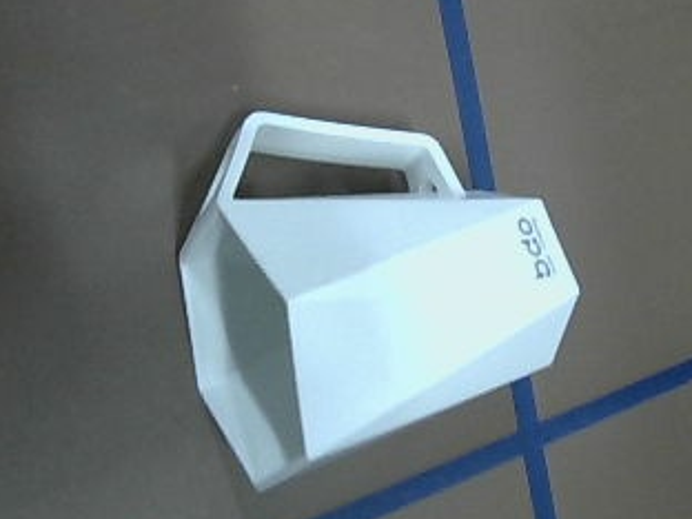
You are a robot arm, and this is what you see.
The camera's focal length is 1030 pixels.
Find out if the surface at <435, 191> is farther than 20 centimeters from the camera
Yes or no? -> Yes
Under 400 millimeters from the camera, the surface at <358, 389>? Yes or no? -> Yes
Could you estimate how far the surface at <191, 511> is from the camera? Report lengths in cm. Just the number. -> 34.1
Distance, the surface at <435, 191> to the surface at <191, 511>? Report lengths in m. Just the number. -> 0.133
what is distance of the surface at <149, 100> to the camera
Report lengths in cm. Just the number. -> 32.4
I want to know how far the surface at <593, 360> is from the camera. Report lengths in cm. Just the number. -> 41.0
